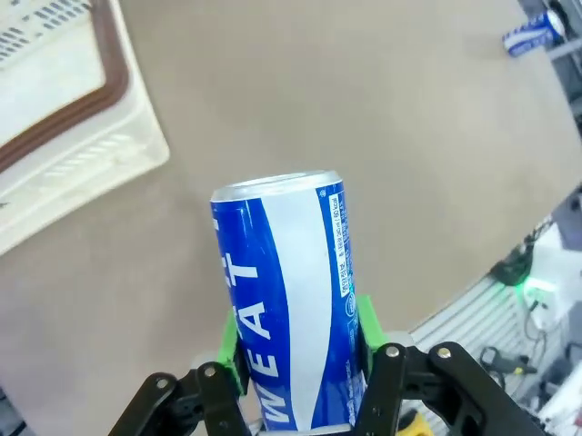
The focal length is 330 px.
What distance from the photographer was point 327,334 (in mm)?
111

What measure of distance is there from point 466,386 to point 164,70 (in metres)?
0.414

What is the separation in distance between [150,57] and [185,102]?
0.079m

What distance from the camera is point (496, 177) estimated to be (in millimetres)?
535

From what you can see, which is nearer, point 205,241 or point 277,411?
point 277,411

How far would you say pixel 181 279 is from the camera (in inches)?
13.94

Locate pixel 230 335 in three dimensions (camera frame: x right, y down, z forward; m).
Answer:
(-0.022, 0.045, 0.126)

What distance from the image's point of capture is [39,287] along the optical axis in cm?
29.8

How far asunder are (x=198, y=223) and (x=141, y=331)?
0.460 feet

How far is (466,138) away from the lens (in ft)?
1.674

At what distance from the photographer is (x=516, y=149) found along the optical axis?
1.843 ft

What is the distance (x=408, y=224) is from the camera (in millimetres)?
456

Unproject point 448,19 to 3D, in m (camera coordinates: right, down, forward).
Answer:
(0.331, -0.419, 0.524)

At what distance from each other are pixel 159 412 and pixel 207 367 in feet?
0.077

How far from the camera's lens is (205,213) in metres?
0.365

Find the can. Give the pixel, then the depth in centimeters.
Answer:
(282,254), 10.6 centimeters

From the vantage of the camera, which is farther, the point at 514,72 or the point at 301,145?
the point at 514,72

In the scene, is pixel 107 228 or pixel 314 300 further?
pixel 107 228
